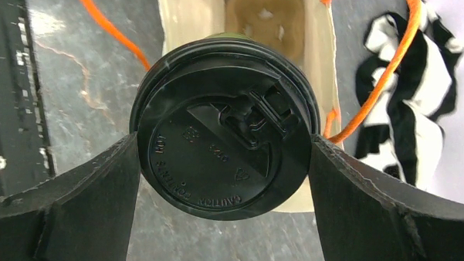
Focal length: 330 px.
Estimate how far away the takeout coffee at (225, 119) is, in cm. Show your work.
Physical size ≈ 8.6 cm
Edges: (200, 217), (246, 39)
Size in the image = √((246 − 200)² + (217 − 39)²) = 184 px
Distance from the camera = focal length × physical size / size in the image = 330 × 8.6 / 184 = 15.4 cm
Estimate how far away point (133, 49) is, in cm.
42.0
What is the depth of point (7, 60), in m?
0.36
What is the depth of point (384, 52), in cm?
62.1
